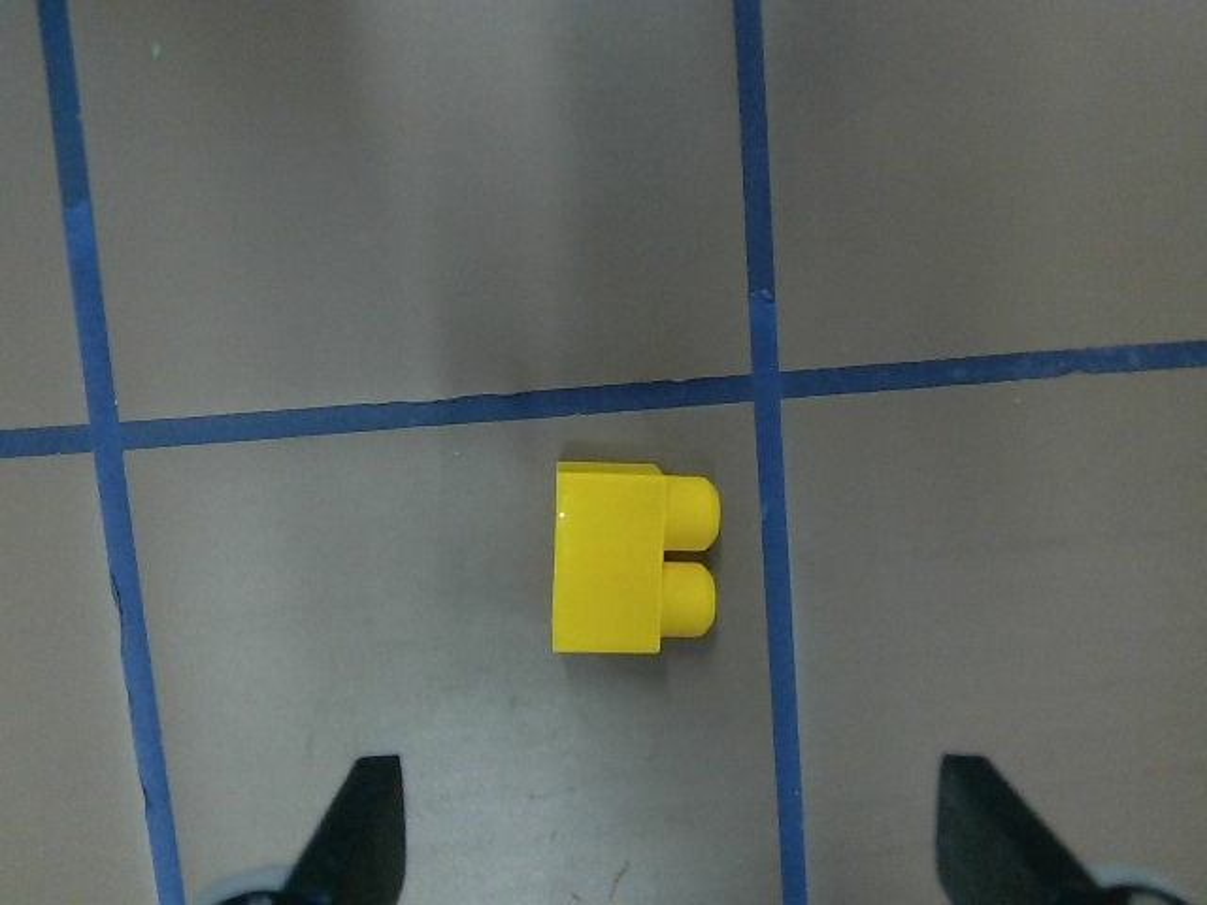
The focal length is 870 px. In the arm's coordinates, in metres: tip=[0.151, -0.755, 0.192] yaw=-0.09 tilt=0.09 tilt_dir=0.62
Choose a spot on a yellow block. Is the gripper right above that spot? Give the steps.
Yellow block: at (623, 598)
Where the gripper would land: (621, 601)
Gap right in the image ≈ 0.001 m
Gap up in the image ≈ 0.001 m
Image right, in the arm's axes = (cos(yaw), sin(yaw)) = (cos(-0.09), sin(-0.09)) = (0.996, -0.090)
Image up, in the arm's axes = (-sin(yaw), cos(yaw)) = (0.090, 0.996)
Move = gap right × image right + gap up × image up = 0.001 × (0.996, -0.090) + 0.001 × (0.090, 0.996) = (0.001, 0.001) m
Goal = tip + move = (0.151, -0.755) + (0.001, 0.001) = (0.152, -0.754) m
Distance to move = √(0.001² + 0.001²) = 0.001 m
Lined up (within 0.02 m)? 0.001 < 0.02, so yes
